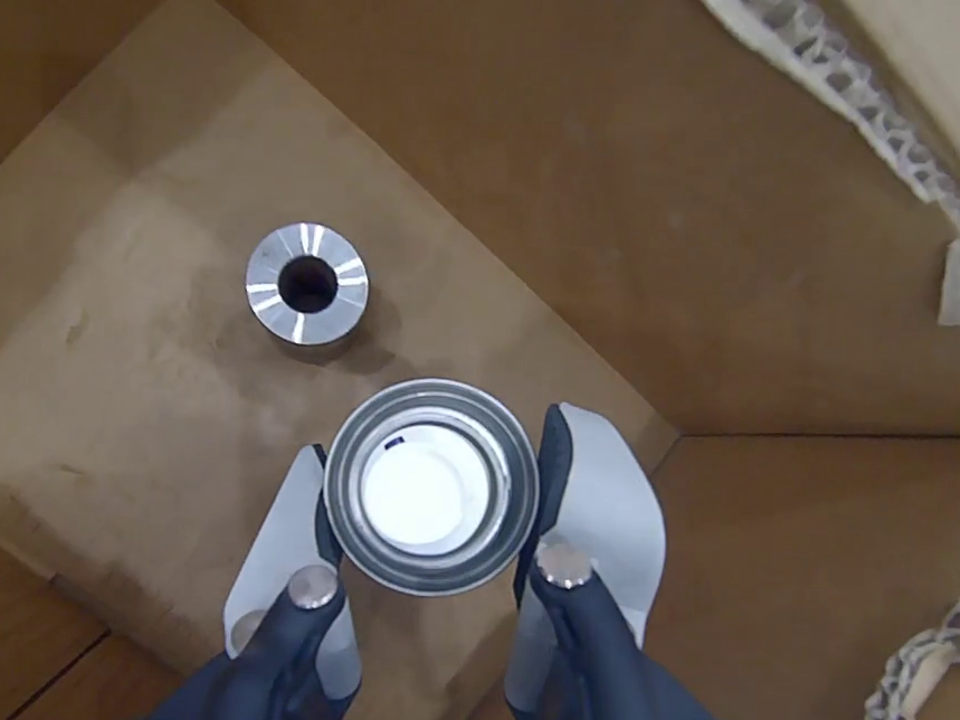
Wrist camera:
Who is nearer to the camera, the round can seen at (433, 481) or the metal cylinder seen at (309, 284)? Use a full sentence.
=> Between the round can seen at (433, 481) and the metal cylinder seen at (309, 284), the one that comes first in depth is the round can.
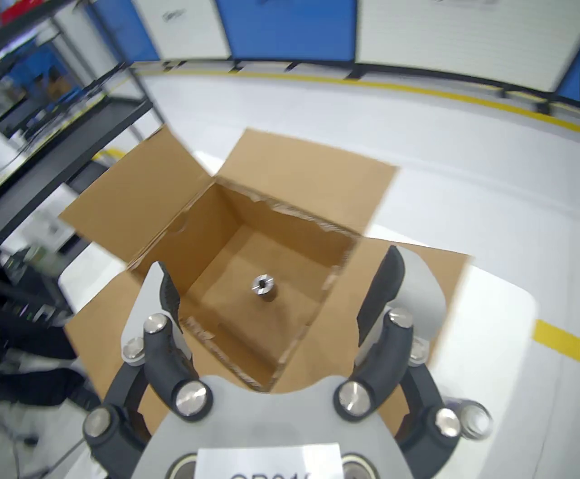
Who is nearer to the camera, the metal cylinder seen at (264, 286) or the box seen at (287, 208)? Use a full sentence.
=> Between the metal cylinder seen at (264, 286) and the box seen at (287, 208), the one that comes first in depth is the box.
